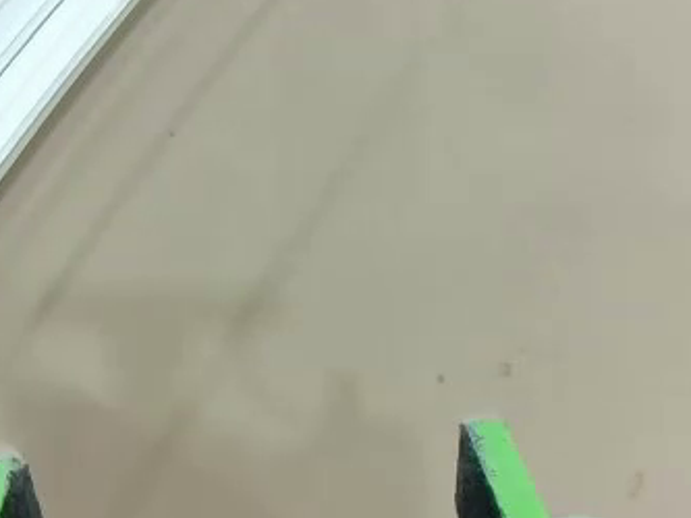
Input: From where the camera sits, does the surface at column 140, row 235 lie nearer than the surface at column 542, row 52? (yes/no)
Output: yes
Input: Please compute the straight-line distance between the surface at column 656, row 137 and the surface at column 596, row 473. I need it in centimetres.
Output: 14.4
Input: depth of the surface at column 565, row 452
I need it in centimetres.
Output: 27.3
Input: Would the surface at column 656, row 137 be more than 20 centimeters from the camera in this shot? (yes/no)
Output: yes
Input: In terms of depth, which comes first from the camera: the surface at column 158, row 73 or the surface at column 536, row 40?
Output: surface at column 158, row 73
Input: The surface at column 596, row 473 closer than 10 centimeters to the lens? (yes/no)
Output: no
